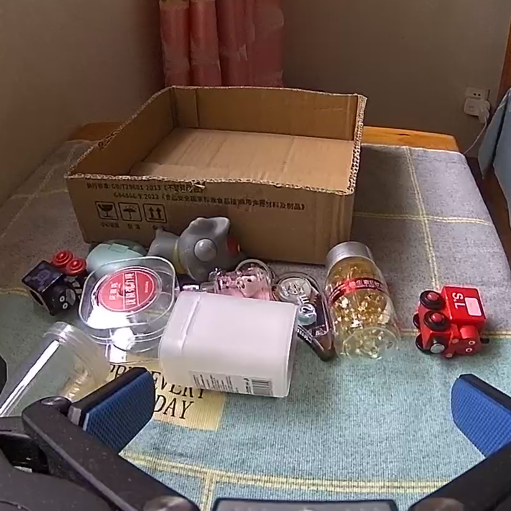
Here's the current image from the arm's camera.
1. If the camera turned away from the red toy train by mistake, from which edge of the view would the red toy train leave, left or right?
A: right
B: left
A
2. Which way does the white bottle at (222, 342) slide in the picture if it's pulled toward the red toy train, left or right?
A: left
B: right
B
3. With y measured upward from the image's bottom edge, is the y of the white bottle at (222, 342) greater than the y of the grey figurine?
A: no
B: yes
A
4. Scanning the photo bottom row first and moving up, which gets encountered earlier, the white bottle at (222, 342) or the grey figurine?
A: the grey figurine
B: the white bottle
B
